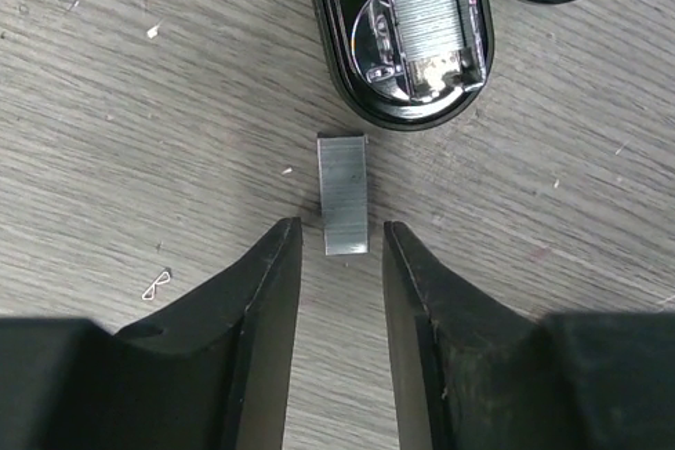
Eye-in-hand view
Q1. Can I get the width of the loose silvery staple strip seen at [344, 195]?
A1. 0.013 metres

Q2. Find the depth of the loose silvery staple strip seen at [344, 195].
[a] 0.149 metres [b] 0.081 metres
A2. a

